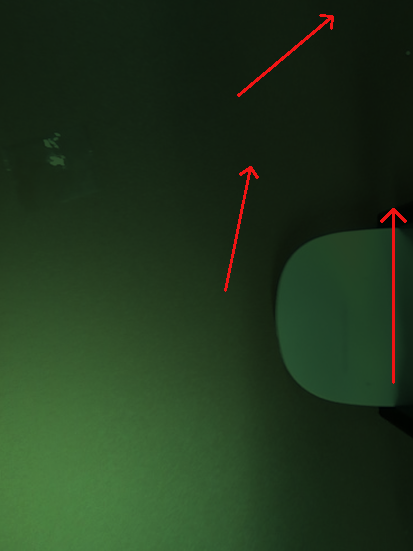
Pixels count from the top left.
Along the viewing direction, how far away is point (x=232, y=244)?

15.5 cm

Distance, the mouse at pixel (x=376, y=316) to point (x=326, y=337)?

1.8 cm

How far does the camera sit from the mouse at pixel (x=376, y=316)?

14.2 cm

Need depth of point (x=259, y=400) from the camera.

15.6 cm

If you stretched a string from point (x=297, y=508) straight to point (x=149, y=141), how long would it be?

14.3 cm

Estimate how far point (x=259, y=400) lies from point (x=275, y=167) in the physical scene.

8.4 cm

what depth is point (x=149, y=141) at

15.5 cm

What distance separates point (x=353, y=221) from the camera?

15.4 cm

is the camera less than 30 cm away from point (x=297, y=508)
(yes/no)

yes

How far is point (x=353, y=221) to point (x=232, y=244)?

4.5 cm

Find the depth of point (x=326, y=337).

14.5 cm

